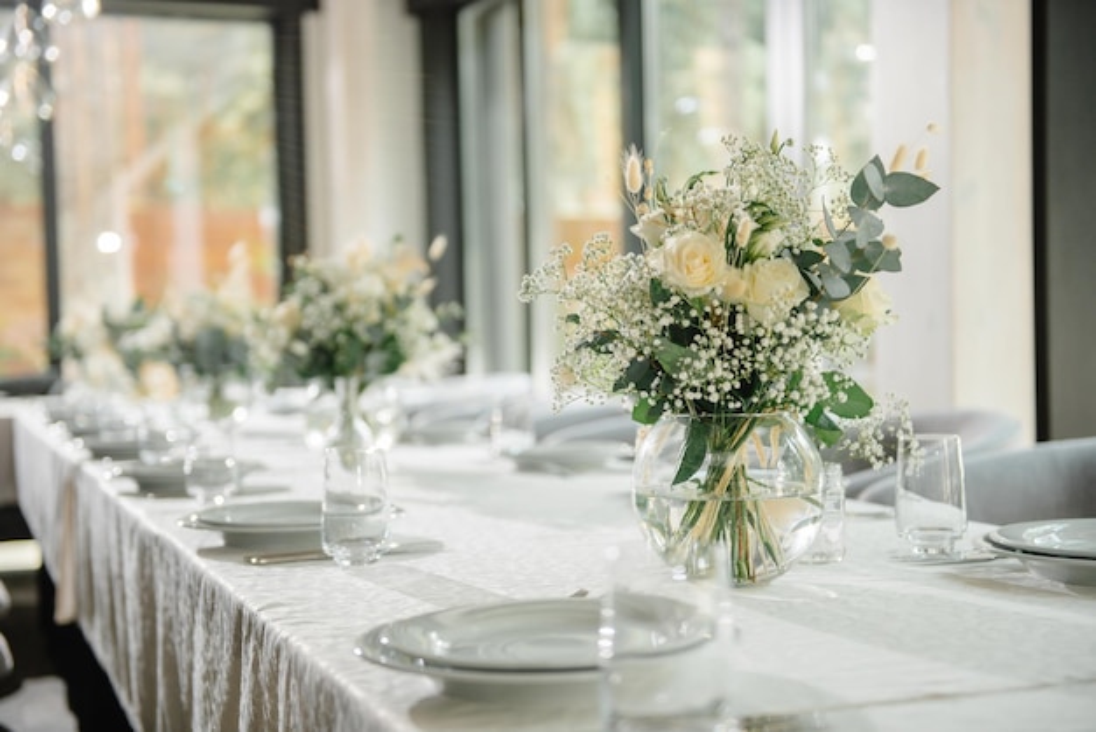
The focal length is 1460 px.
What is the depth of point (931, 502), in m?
1.855
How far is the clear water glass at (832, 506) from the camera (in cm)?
185.0
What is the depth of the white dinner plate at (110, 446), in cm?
360.4
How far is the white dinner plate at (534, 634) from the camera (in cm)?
129.1
